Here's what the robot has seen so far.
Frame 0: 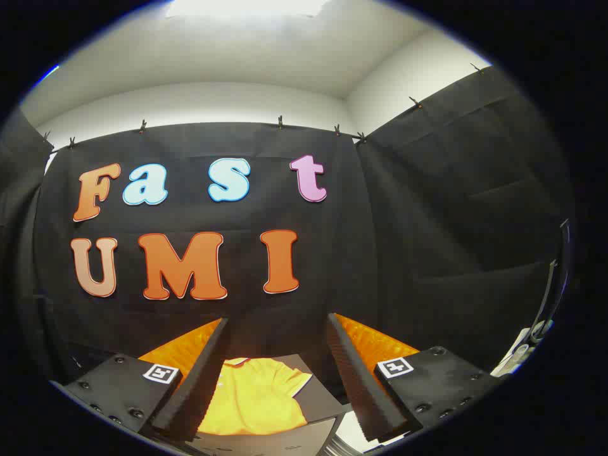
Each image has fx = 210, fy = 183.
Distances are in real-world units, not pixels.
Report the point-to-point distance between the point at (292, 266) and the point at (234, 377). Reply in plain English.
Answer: The distance is about 607 mm.
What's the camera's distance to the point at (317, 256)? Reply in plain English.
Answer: The point at (317, 256) sits about 949 mm away.
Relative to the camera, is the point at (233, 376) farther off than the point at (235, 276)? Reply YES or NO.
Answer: NO
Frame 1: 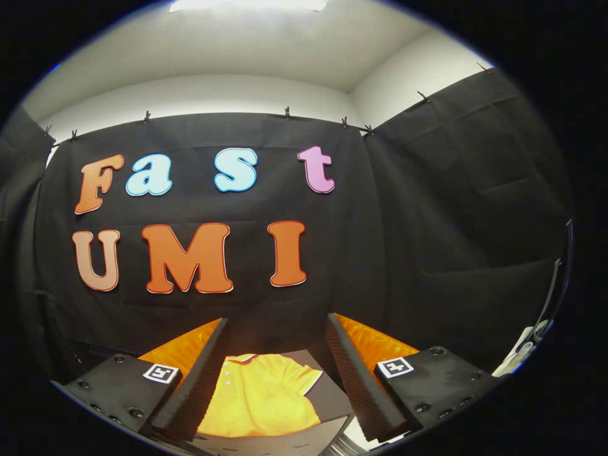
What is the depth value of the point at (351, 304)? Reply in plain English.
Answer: Somewhere near 916 mm.
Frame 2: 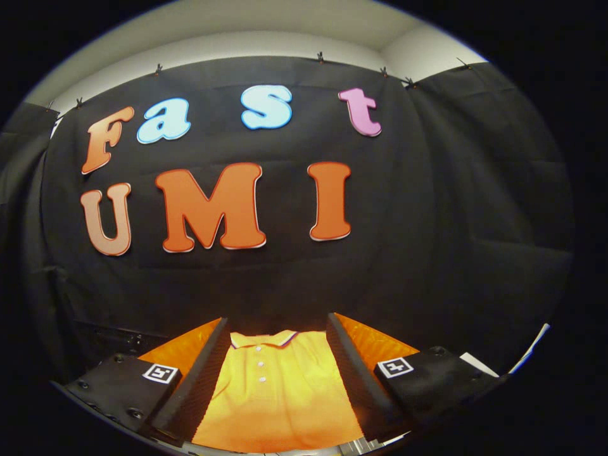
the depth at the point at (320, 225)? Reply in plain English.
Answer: Close to 742 mm.
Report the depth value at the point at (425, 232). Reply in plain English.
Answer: Maybe 821 mm.
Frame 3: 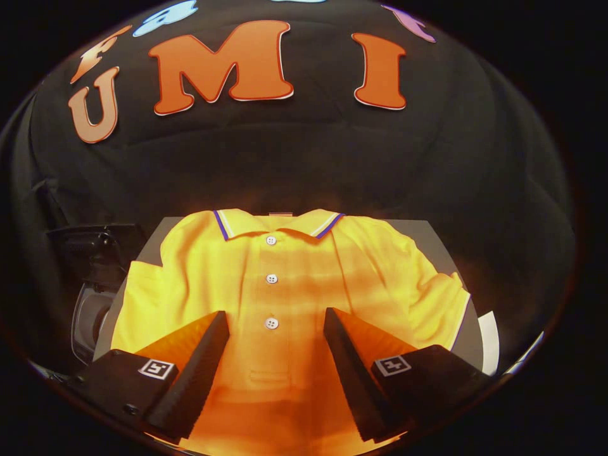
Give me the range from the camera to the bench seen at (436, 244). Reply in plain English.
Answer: Roughly 226 mm from the viewpoint.
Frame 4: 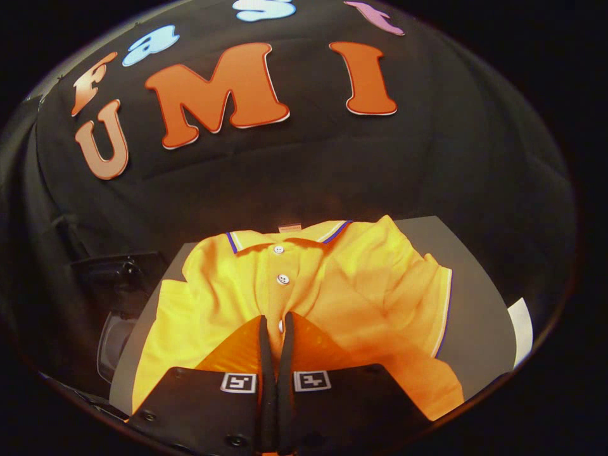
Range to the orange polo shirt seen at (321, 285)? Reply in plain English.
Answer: The depth is 169 mm.
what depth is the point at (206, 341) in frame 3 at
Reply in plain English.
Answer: The depth is 91 mm.
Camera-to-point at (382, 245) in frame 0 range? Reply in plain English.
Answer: Somewhere near 1014 mm.
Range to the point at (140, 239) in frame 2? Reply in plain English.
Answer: Its depth is about 594 mm.
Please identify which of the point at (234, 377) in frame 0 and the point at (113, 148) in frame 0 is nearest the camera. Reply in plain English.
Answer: The point at (234, 377) in frame 0 is closer.
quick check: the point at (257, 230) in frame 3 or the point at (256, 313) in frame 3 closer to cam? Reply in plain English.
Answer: It's the point at (256, 313) in frame 3.
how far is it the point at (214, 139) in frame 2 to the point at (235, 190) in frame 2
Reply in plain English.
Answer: Approximately 242 mm.
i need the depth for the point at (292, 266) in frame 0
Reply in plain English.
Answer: Estimated at 896 mm.
